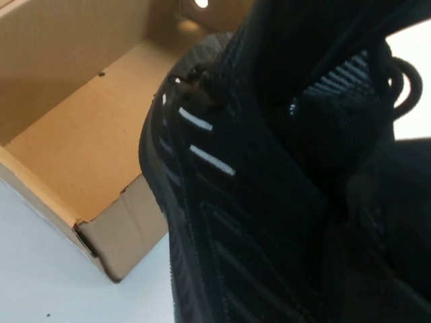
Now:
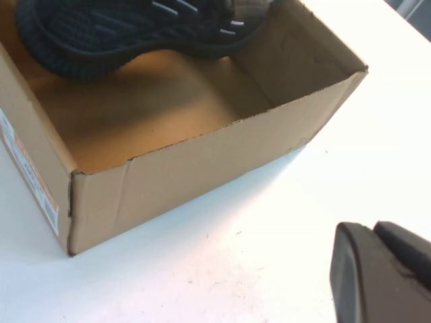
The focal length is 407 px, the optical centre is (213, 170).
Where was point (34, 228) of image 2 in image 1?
[76, 269]
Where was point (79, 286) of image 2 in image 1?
[135, 306]
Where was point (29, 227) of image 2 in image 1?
[72, 270]
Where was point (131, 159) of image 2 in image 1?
[124, 190]
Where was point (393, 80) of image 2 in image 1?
out of view
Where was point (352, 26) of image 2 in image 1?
out of view
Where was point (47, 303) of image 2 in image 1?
out of view
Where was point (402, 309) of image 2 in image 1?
on the gripper
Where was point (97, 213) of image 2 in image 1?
[119, 243]
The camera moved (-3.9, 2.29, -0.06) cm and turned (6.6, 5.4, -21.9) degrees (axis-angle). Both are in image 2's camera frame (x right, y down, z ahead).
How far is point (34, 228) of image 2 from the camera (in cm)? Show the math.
In image 1: (76, 269)
Lens distortion: small
With the camera's turn undone = (76, 269) rotated by (-6.6, -5.4, 21.9) degrees = (-11, 253)
Disparity in x = -11 − 34 = -45 px
Pixels from centre = -11 − 213 = -224 px
Depth = (focal length × move right − pixels from centre × move ahead) ÷ disparity = (407 × (-3.9) − (-224) × (-0.06)) ÷ (-45) = (-1587.3 − 13.44) ÷ (-45) = -1600.74 ÷ (-45) = 35.6 cm
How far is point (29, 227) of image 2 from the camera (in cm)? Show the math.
In image 1: (72, 270)
Lens distortion: small
With the camera's turn undone = (72, 270) rotated by (-6.6, -5.4, 21.9) degrees = (-15, 253)
Disparity in x = -15 − 29 = -44 px
Pixels from centre = -15 − 213 = -228 px
Depth = (focal length × move right − pixels from centre × move ahead) ÷ disparity = (407 × (-3.9) − (-228) × (-0.06)) ÷ (-44) = (-1587.3 − 13.68) ÷ (-44) = -1600.98 ÷ (-44) = 36.4 cm
